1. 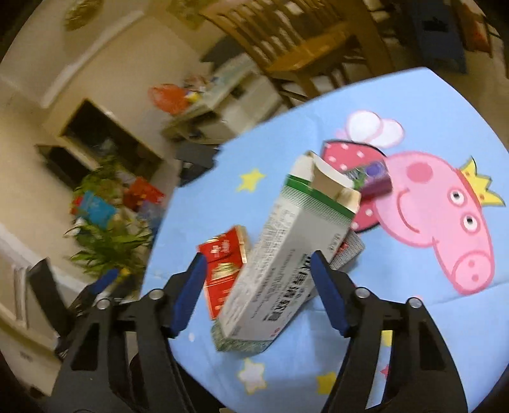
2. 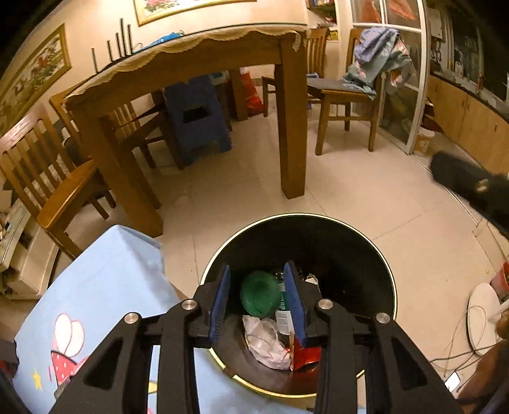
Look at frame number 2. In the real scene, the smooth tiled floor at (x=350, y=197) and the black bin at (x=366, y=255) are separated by 29.5 inches, point to point.
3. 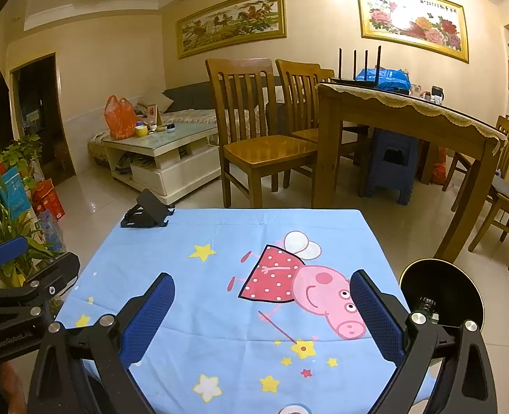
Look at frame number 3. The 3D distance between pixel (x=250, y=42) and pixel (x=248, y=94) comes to 68.6 inches.
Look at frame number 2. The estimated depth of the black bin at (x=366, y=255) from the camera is 9.8 inches.
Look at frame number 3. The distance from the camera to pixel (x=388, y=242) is 41.6 inches.
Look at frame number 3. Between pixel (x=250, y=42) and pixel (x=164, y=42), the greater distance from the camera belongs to pixel (x=164, y=42).
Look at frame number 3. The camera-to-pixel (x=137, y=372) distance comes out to 8.1 inches.
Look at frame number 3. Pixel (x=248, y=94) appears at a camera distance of 45.0 inches.
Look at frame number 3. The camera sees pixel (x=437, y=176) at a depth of 61.6 inches.
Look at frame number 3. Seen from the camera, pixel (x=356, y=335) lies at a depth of 9.6 inches.
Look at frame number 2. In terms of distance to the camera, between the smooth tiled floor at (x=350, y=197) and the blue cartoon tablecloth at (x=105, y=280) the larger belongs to the smooth tiled floor.
